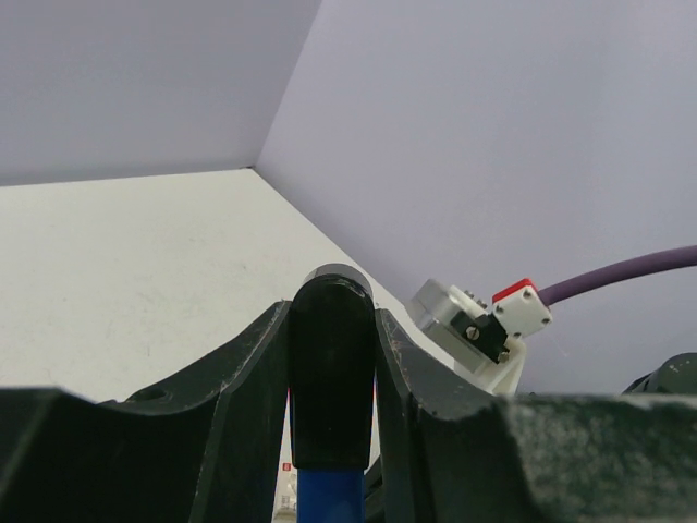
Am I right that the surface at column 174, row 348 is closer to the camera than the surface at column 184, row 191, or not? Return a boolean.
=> true
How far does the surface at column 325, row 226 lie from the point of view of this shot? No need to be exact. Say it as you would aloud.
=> thirty-six inches
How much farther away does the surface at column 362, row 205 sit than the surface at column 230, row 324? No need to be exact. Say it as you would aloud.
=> eleven inches
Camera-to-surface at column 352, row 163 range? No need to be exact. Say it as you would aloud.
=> thirty-three inches
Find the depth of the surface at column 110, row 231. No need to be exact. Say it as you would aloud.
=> twenty-four inches
